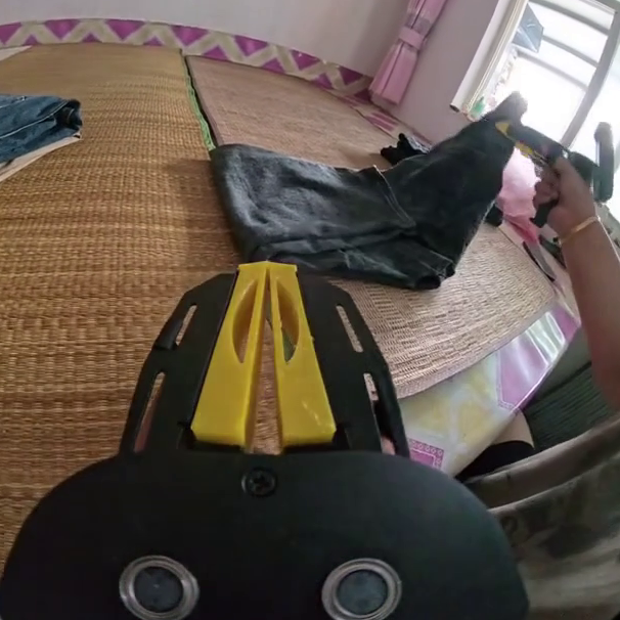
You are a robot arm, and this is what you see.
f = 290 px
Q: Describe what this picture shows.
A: A person using hand-held grippers handles a pair of dark trousers over woven mats in a room with a bright window and a pink curtain.
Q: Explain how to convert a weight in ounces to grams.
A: Multiply the number of ounces by about 28.35 to get grams.
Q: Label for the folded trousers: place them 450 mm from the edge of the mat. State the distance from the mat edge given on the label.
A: 450 mm
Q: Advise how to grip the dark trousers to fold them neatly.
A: Pinch the fabric near the edges and lift gently so the legs stay flat and don't bunch up.
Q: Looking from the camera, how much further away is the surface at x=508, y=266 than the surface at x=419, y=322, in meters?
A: The camera's distance to the surface at x=508, y=266 is greater than its distance to the surface at x=419, y=322 by 0.433 m.
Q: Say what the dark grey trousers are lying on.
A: The dark grey trousers are lying partly on a woven mat.
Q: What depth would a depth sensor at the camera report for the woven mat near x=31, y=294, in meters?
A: The scene depth at the woven mat near x=31, y=294 is 0.254 m.
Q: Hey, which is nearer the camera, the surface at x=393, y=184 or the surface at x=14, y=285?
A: Between the surface at x=393, y=184 and the surface at x=14, y=285, the one more in the foreground is the surface at x=14, y=285.
